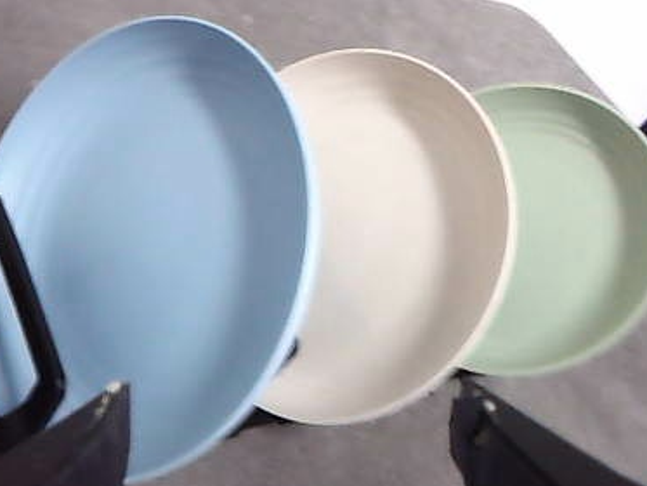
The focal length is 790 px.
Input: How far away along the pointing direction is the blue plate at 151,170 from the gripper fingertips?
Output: about 0.262 m
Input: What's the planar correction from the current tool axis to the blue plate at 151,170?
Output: 0.069 m left, 0.026 m down
